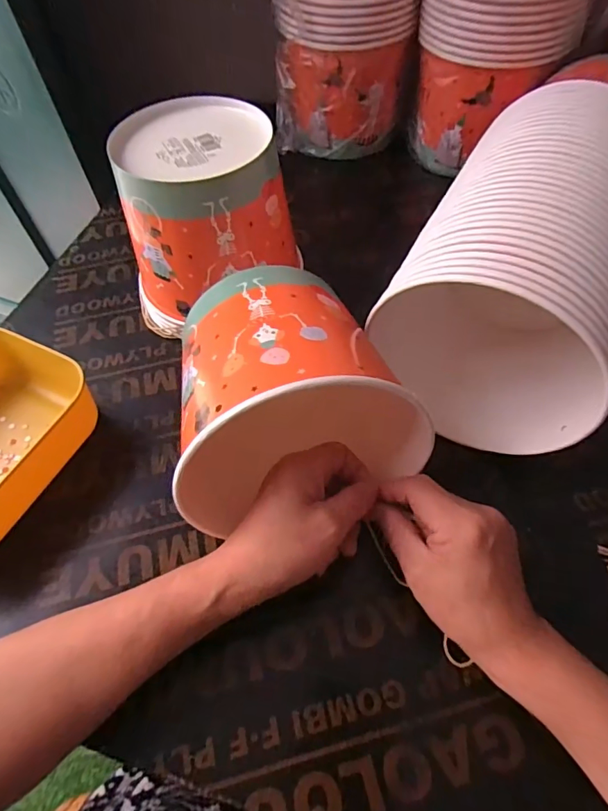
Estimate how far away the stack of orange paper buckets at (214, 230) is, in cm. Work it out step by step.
Edge pixels: (129, 117), (179, 339)
True size ≈ 21.0 cm
Apparent size = √((179 - 129)² + (339 - 117)²) = 228 px
Focal length ≈ 460 px
Distance from the camera = focal length × true size / apparent size = 460 × 21.0 / 228 = 42.4 cm
